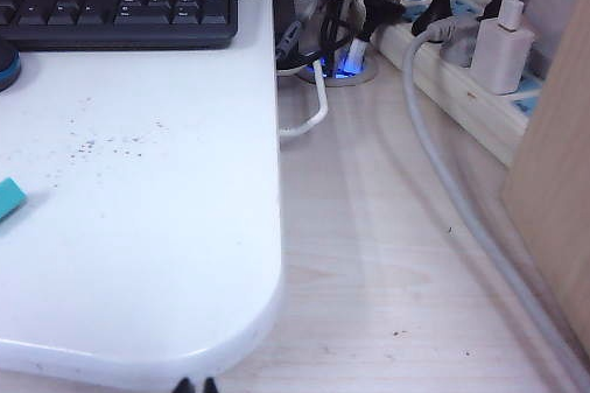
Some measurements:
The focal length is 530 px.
To approach the power strip at (466, 77), should a gripper at the image's centre head right or left in the picture?
Answer: right
Would rotating the camera to the right push the power strip at (466, 77) further from the centre of view?
Answer: no
